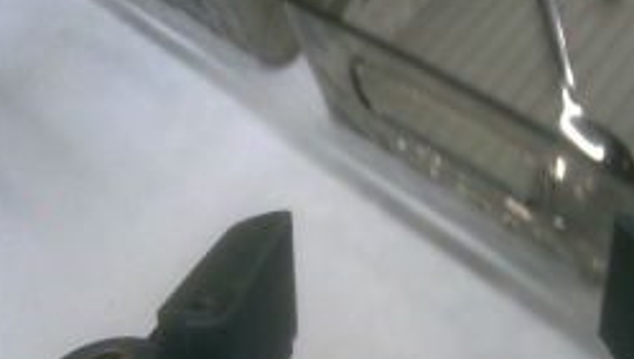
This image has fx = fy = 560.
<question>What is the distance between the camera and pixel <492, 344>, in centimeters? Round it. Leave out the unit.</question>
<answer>19</answer>
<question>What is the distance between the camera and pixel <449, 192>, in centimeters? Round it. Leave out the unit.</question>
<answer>23</answer>
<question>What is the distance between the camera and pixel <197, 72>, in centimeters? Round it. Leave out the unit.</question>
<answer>30</answer>
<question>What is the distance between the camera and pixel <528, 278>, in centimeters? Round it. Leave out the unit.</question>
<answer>20</answer>
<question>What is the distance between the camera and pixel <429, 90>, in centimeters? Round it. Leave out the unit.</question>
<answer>17</answer>
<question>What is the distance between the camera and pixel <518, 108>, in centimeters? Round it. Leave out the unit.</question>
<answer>24</answer>
